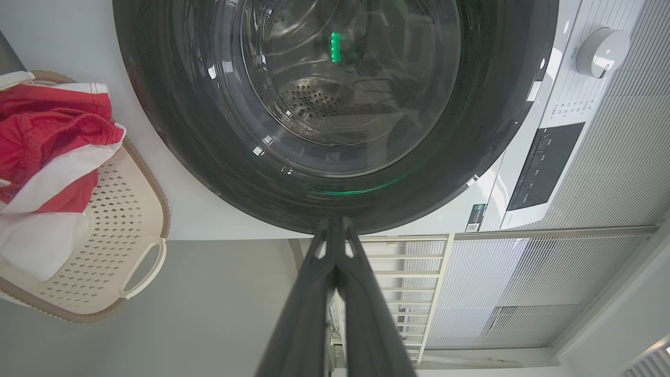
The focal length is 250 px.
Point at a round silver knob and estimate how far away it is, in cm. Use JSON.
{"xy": [602, 51], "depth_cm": 27.9}
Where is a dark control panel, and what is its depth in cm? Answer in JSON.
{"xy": [544, 167], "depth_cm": 39.0}
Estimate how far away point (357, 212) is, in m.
0.385
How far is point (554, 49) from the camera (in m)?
0.289
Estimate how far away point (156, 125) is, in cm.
32.3
